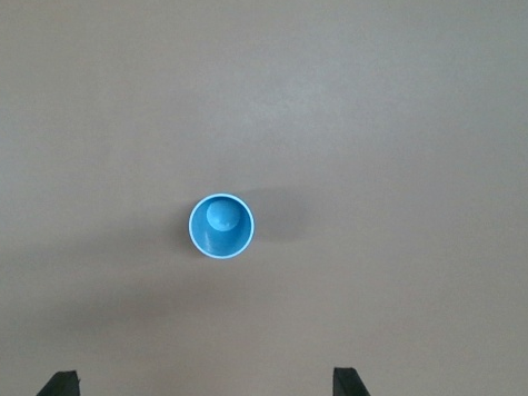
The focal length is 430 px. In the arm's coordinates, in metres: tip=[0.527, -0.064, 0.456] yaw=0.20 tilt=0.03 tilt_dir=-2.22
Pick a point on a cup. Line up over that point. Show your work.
Cup: at (221, 226)
Going straight down, the gripper lands at: (232, 218)
Offset right in the image ≈ -0.015 m
Offset up in the image ≈ -0.011 m
Image right, in the arm's axes = (cos(yaw), sin(yaw)) = (cos(0.20), sin(0.20)) = (0.980, 0.199)
Image up, in the arm's axes = (-sin(yaw), cos(yaw)) = (-0.199, 0.980)
Move = offset right · image right + offset up · image up = -0.015 · (0.980, 0.199) + (-0.011) · (-0.199, 0.980) = (-0.013, -0.014) m
Target = tip + move = (0.527, -0.064) + (-0.013, -0.014) = (0.514, -0.078) m
Distance to move = √((-0.013)² + (-0.014)²) = 0.019 m
Lined up before moving (within 0.02 m)? 0.019 < 0.02, so yes
